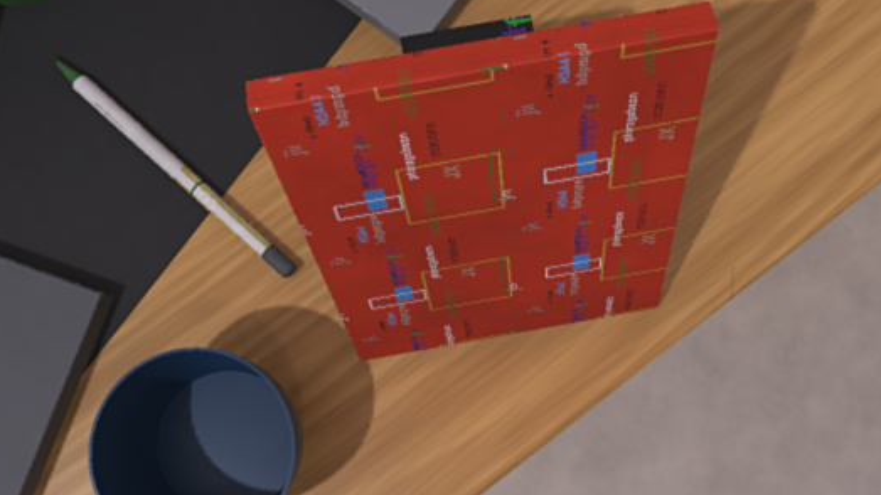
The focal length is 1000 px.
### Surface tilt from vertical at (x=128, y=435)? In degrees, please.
~9 degrees

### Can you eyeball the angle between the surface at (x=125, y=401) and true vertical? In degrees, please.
~5 degrees

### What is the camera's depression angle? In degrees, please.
~82 degrees

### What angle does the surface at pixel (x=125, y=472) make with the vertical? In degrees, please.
~8 degrees

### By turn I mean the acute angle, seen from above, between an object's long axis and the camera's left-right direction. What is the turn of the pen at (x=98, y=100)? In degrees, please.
~42 degrees

